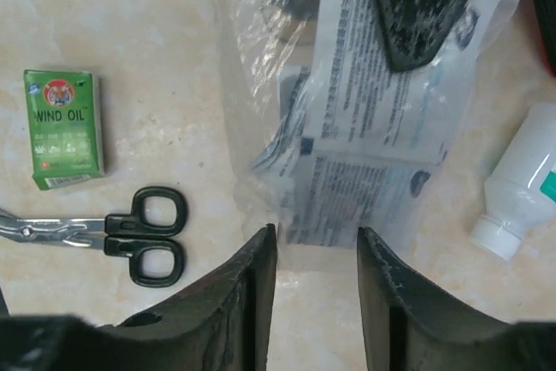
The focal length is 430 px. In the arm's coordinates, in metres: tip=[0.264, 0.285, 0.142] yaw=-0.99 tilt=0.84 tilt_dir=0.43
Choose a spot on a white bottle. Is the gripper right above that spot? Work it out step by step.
White bottle: pixel (528, 184)
Going straight down, the gripper lands at: (316, 236)
Error right in the image ≈ 0.140 m
Error up in the image ≈ 0.013 m
Image right, in the arm's axes = (cos(yaw), sin(yaw)) = (cos(-0.99), sin(-0.99)) = (0.549, -0.836)
Image up, in the arm's axes = (-sin(yaw), cos(yaw)) = (0.836, 0.549)
Move = error right * image right + error up * image up = 0.140 * (0.549, -0.836) + 0.013 * (0.836, 0.549) = (0.088, -0.110) m
Goal = tip + move = (0.264, 0.285) + (0.088, -0.110) = (0.352, 0.175) m
Distance to move = sqrt(0.088^2 + (-0.110)^2) = 0.141 m
Lined up (within 0.02 m)? 0.141 >= 0.02, so no
